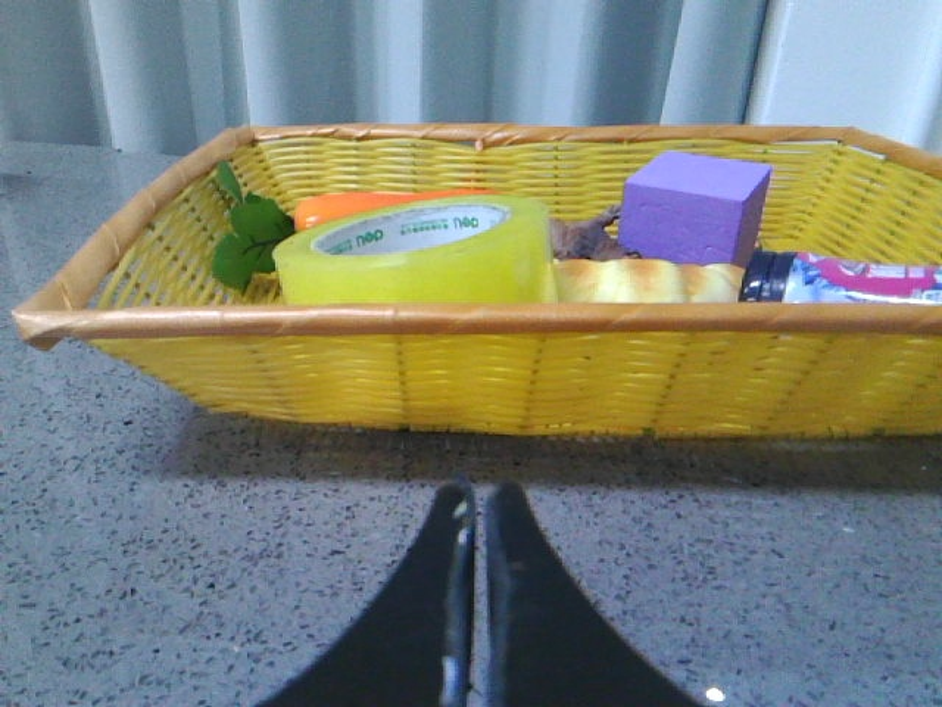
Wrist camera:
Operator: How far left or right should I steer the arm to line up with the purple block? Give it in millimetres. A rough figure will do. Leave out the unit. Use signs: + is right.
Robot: +112
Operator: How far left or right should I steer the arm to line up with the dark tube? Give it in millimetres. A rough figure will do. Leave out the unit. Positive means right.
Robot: +149
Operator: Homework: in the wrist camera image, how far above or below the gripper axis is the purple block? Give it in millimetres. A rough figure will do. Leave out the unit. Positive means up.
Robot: +8
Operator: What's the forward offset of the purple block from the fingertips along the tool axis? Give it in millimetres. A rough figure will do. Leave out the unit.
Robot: 260
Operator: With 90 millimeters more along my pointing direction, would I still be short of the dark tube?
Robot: Yes
